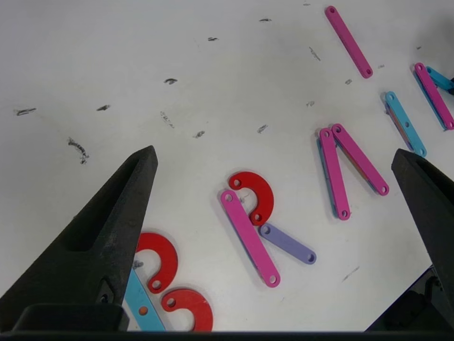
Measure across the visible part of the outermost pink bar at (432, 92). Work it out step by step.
Actual size ≈ 13.0 cm
Opposite edges: (417, 63), (452, 129)
Size in pixels = √((452 − 417)² + (129 − 63)²) = 75 px
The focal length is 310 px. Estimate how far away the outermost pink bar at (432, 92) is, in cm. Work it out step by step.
Depth = focal length × actual size / size in pixels = 310 × 13.0 / 75 = 53.7 cm
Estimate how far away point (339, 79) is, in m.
0.47
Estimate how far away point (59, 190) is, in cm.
32.2
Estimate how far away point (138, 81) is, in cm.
37.1
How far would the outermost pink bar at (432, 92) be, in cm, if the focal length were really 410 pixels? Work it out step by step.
Depth = focal length × actual size / size in pixels = 410 × 13.0 / 75 = 71.1 cm
